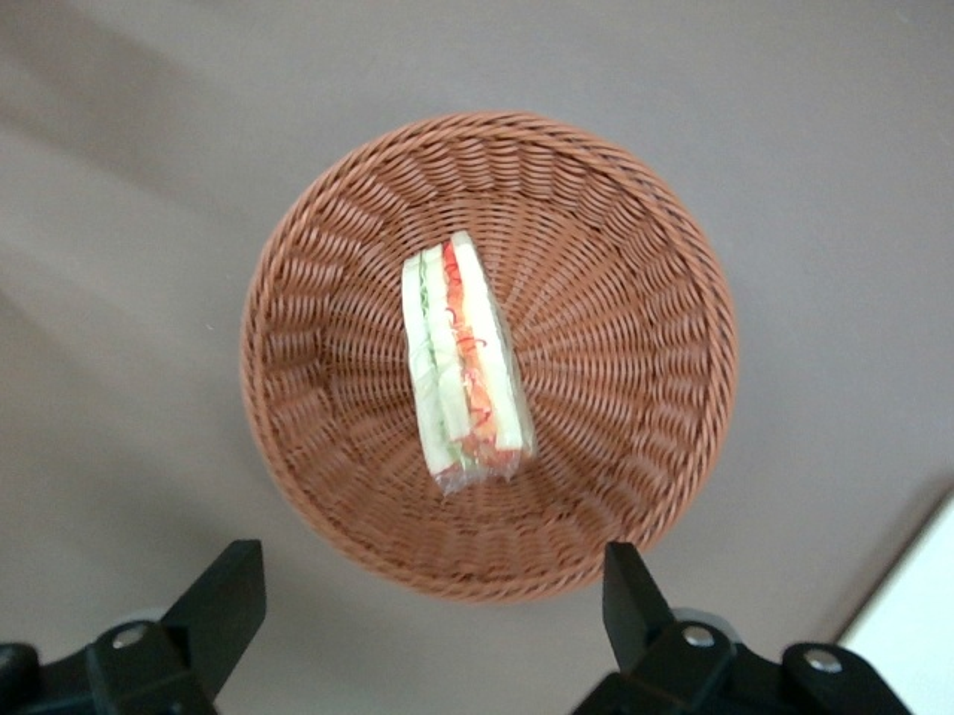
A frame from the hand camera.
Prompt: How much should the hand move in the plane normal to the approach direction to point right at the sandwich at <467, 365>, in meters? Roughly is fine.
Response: Right by 0.01 meters, up by 0.03 meters.

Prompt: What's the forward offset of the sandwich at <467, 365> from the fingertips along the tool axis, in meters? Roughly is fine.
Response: 0.14 meters.

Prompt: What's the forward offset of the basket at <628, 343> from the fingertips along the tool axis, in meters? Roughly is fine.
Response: 0.22 meters.

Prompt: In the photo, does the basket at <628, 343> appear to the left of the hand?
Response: No.

